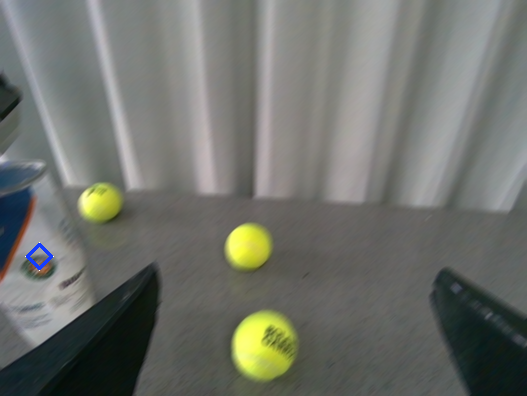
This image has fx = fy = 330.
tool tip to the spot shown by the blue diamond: 27 cm
